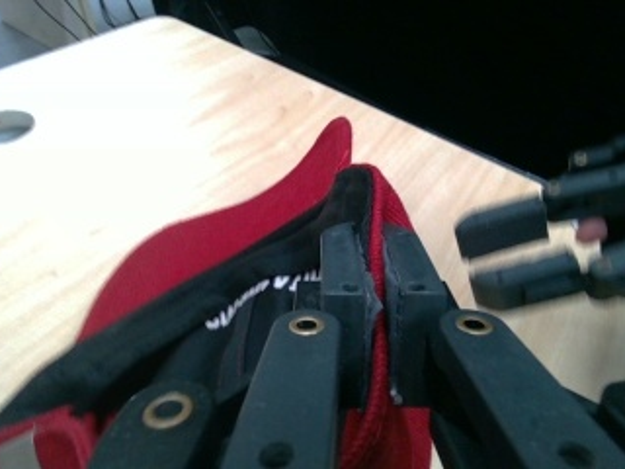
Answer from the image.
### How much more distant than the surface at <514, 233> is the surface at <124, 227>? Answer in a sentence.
Depth difference is 4.3 inches.

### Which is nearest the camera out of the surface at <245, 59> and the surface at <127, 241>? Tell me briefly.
The surface at <127, 241>, by the look of it.

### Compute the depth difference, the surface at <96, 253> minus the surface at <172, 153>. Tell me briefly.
Something like -2.9 inches.

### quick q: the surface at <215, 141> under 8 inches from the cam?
no

